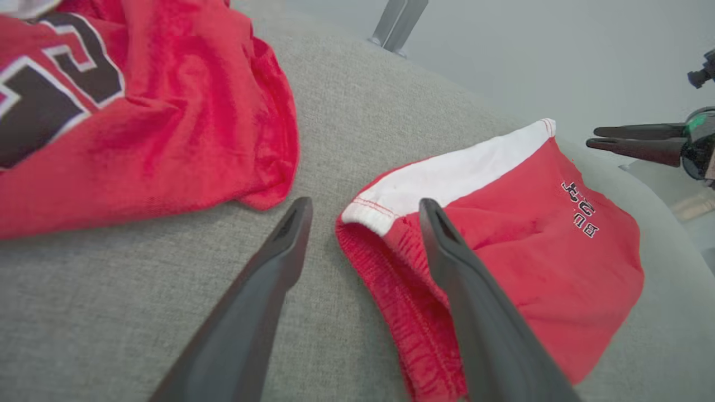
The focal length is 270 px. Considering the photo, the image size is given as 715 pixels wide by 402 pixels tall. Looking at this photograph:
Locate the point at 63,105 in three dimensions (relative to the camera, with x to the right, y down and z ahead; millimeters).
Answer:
(-113, -33, 99)

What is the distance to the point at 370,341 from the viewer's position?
135mm

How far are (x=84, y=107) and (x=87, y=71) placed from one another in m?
0.026

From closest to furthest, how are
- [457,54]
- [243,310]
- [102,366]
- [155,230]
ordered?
[243,310]
[102,366]
[155,230]
[457,54]

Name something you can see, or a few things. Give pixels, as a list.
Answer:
- waistband (401,291)

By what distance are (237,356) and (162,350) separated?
7.3 centimetres

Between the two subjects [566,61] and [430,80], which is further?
[566,61]

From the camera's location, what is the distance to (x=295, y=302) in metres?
0.130

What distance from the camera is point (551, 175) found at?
0.265 meters

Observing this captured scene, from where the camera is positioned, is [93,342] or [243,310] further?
[93,342]

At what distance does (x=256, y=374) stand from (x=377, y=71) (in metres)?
0.267

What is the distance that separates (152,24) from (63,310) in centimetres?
14.4

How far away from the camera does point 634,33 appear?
0.579 metres

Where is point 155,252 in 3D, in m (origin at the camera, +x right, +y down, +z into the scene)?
(-0.088, 0.027, 0.117)

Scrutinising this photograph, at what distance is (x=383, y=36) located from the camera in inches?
24.22

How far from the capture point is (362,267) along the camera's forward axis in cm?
13.8

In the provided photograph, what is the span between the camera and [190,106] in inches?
5.26

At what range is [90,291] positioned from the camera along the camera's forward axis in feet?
0.337
